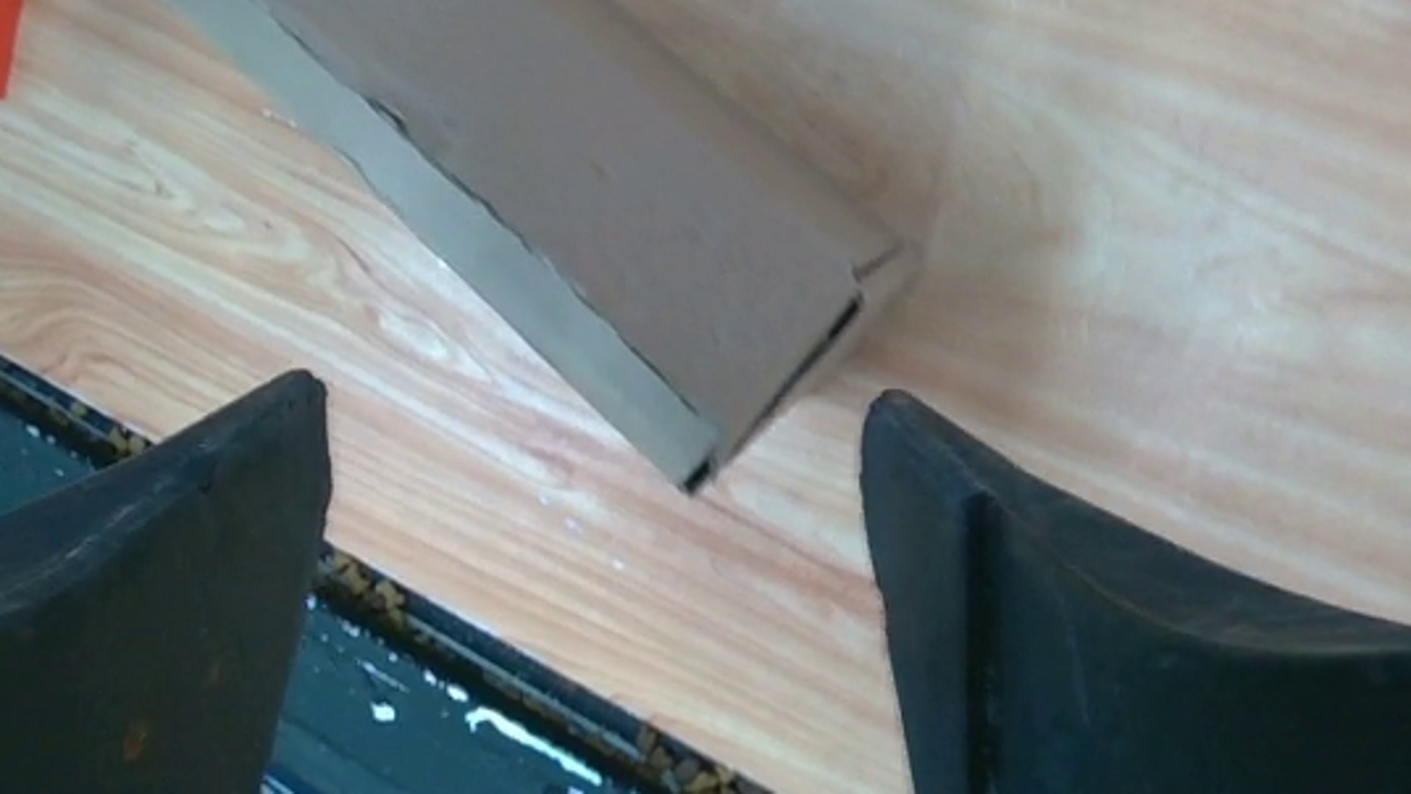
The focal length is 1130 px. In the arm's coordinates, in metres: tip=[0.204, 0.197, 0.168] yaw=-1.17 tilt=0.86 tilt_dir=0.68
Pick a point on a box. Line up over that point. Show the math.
Box: pixel (660, 245)
Going straight down, the gripper lands at: (656, 371)
Gap right in the image ≈ -0.005 m
Gap up in the image ≈ 0.019 m
Image right, in the arm's axes = (cos(yaw), sin(yaw)) = (cos(-1.17), sin(-1.17)) = (0.390, -0.921)
Image up, in the arm's axes = (-sin(yaw), cos(yaw)) = (0.921, 0.390)
Move = gap right × image right + gap up × image up = -0.005 × (0.390, -0.921) + 0.019 × (0.921, 0.390) = (0.016, 0.012) m
New position = tip + move = (0.204, 0.197) + (0.016, 0.012) = (0.220, 0.209) m
Length of the move = √(0.016² + 0.012²) = 0.02000 m
Lined up to begin with (within 0.02 m)? 0.02000 ≥ 0.02, so no
